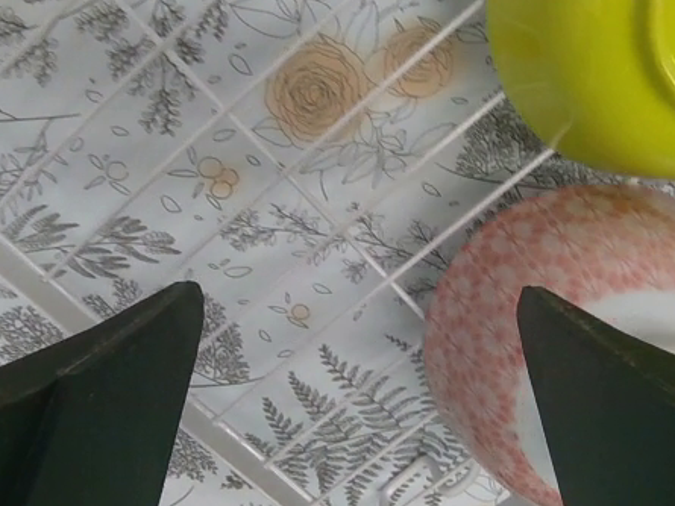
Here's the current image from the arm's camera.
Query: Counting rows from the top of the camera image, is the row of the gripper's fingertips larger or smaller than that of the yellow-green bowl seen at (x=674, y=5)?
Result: Larger.
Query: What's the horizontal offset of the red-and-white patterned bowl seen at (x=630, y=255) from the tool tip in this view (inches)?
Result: Right 3.0 inches.
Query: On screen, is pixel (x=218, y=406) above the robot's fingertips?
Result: No.
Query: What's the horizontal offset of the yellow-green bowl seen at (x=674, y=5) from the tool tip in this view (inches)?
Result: Right 2.8 inches.
